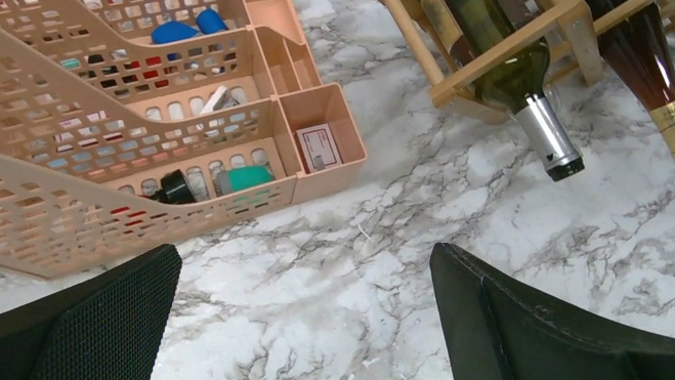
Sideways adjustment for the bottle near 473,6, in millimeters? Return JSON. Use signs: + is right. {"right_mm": 134}
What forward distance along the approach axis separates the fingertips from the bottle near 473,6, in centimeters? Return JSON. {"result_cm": 28.0}
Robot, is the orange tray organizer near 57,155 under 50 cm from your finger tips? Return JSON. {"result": true}
